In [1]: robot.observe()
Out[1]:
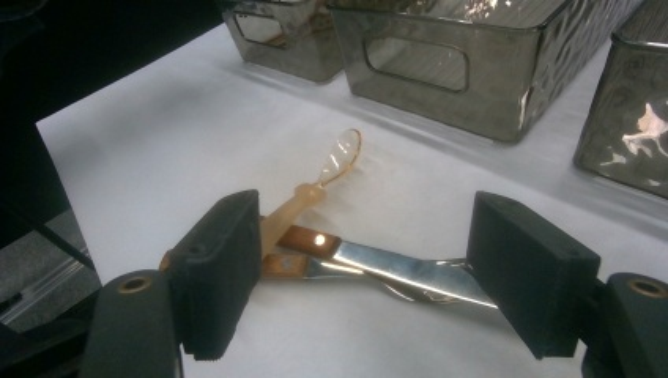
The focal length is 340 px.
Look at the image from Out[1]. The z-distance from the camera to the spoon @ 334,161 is two hundred forty-seven millimetres.
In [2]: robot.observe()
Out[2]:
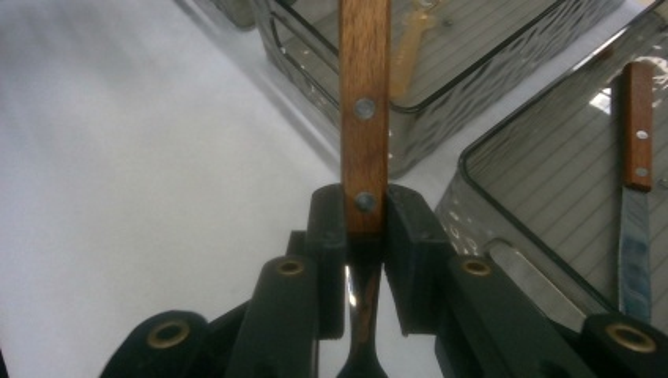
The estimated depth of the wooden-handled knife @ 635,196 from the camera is two hundred two millimetres.
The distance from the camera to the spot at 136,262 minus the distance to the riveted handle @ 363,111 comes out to one hundred thirty millimetres.
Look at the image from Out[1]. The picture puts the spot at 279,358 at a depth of one hundred sixty-six millimetres.
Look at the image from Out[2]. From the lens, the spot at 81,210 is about two hundred thirty-one millimetres away.
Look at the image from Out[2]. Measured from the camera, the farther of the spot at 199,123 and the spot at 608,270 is the spot at 199,123.
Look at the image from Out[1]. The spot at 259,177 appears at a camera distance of two hundred sixty millimetres.
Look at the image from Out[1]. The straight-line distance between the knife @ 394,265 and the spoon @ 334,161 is one hundred millimetres.
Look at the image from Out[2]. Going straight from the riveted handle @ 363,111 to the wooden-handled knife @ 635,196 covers two hundred ten millimetres.
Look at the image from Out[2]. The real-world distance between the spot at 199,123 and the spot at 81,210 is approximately ninety-eight millimetres.
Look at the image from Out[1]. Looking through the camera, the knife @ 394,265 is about one hundred seventy-one millimetres away.
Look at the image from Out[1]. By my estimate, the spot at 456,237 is one hundred eighty-six millimetres from the camera.
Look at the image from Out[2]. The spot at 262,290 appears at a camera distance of sixty-two millimetres.
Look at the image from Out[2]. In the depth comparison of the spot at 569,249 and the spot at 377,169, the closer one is the spot at 377,169.
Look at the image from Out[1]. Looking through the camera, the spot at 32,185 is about one thousand fifty-four millimetres away.
